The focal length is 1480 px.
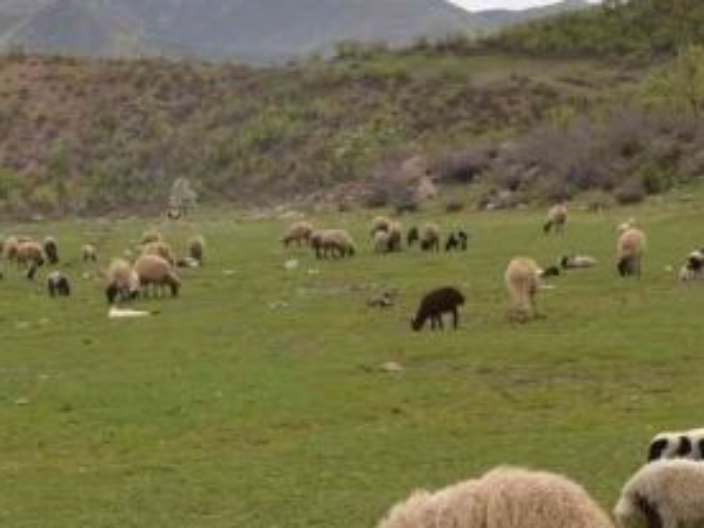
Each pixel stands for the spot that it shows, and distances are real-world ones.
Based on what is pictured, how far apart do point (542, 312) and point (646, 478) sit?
1850cm

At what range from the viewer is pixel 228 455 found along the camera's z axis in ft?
62.2

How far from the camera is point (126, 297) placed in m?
36.7

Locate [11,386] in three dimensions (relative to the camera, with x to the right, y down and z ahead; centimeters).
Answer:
(-588, 212, 2510)

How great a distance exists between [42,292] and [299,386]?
705 inches

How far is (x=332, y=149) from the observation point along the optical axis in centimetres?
7835

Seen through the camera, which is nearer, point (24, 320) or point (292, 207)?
point (24, 320)

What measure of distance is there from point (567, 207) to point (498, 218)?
2502mm

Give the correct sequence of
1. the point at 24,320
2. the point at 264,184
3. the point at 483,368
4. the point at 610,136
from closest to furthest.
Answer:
the point at 483,368 < the point at 24,320 < the point at 610,136 < the point at 264,184

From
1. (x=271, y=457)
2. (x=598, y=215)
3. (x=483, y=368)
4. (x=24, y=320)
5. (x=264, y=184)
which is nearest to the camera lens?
(x=271, y=457)

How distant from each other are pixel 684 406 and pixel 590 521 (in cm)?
1119

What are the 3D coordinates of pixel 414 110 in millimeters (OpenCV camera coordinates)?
(3271, -8241, 80835)

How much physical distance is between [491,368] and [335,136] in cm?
5639

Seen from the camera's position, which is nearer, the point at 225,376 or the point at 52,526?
the point at 52,526

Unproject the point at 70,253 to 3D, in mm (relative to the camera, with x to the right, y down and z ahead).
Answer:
(-9950, -359, 51537)

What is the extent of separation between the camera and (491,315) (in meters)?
30.9

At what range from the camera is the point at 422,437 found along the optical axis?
63.1 feet

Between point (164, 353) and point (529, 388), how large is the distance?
828 centimetres

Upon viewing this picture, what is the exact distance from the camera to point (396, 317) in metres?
31.5

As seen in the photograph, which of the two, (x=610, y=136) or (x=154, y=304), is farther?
(x=610, y=136)

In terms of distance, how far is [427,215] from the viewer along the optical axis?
5995cm

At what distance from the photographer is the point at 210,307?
114 feet

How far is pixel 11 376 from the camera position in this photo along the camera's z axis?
86.0ft
